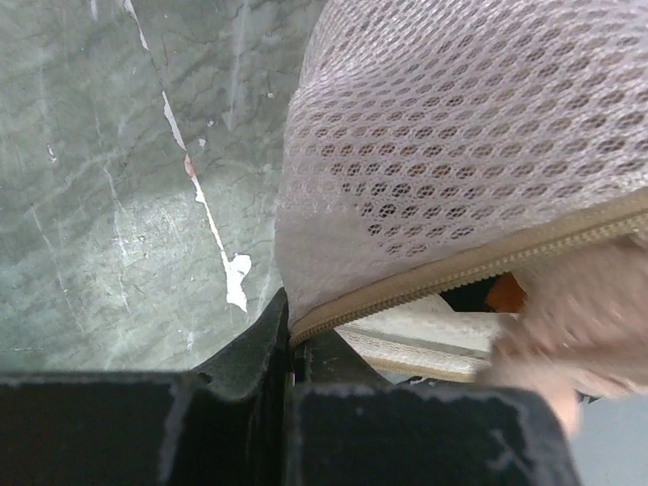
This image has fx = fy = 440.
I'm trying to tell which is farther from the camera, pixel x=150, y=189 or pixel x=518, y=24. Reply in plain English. Between pixel x=150, y=189 and pixel x=518, y=24, the more distant from the lens is pixel x=150, y=189.
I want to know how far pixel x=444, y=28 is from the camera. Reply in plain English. The distance between the lens and pixel x=444, y=28 is 9.5 cm.
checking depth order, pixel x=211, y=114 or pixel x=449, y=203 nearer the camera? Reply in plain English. Between pixel x=211, y=114 and pixel x=449, y=203, the one closer to the camera is pixel x=449, y=203.
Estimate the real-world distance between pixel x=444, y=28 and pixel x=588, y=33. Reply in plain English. In the real scene, pixel x=444, y=28 and pixel x=588, y=33 are separated by 2.8 cm, point to point.
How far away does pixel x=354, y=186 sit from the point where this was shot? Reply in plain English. Relative to the camera, pixel x=354, y=186 sits at a depth of 9.1 cm.
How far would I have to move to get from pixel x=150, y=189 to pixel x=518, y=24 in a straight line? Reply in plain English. In the real scene, pixel x=150, y=189 and pixel x=518, y=24 are separated by 15.5 cm, point to point.
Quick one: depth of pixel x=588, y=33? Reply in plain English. Along the camera's viewing axis, pixel x=588, y=33 is 7.9 cm out.
